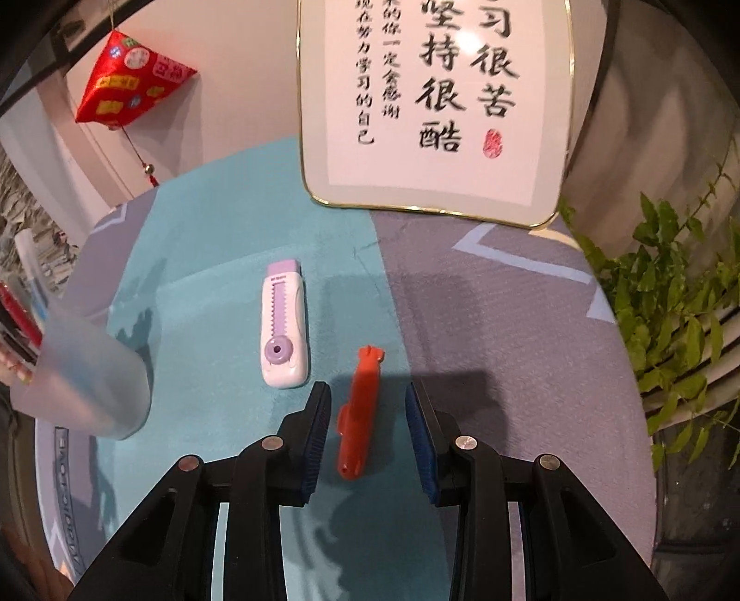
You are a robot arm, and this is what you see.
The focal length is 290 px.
Depth to point (x=343, y=397), please. Use millimetres. Leave out the unit.
144
Depth to point (x=288, y=105), please. Use millimetres. Leave out the unit.
387
Depth to point (x=476, y=116), please. Use millimetres. Leave out the unit.
143
